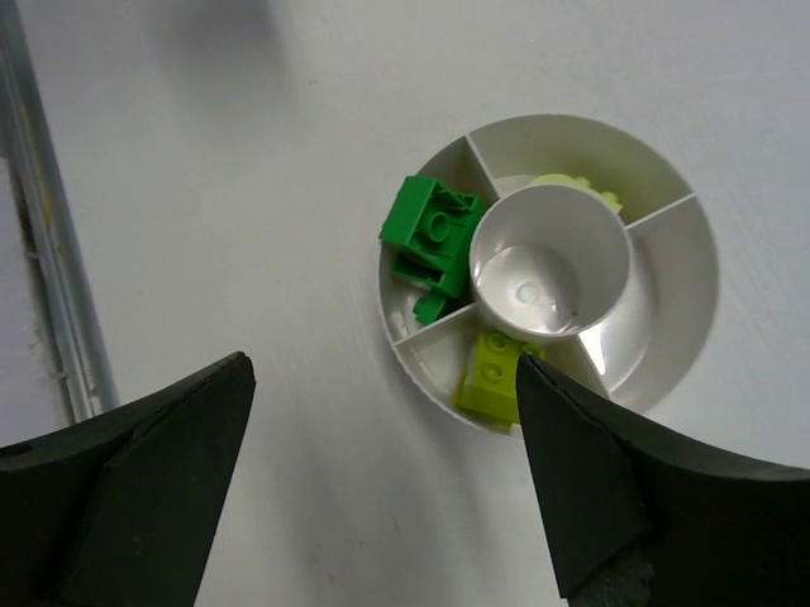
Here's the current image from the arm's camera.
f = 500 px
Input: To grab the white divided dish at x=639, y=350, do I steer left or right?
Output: right
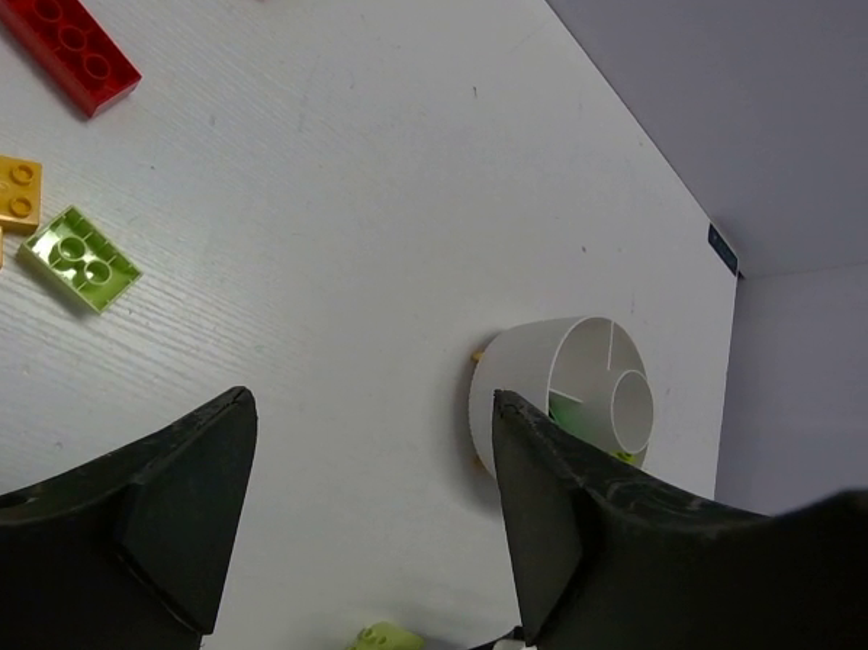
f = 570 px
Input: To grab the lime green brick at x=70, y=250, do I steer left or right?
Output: left
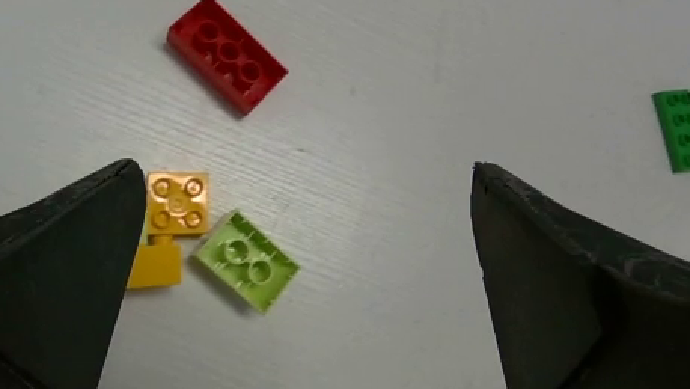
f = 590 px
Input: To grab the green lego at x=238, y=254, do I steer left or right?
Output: left
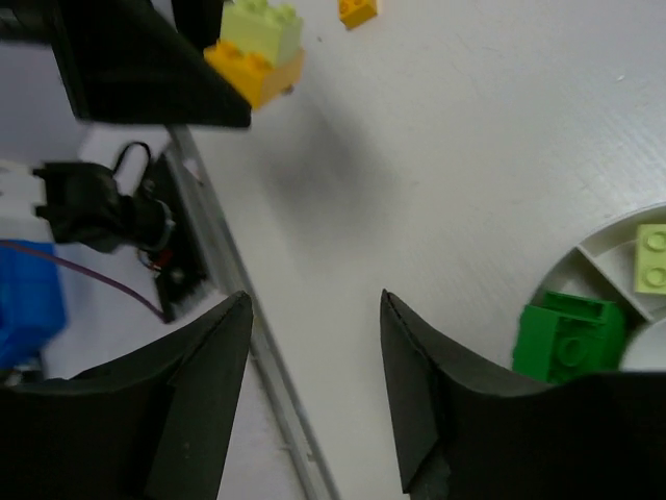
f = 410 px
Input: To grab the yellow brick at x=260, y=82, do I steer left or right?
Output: left
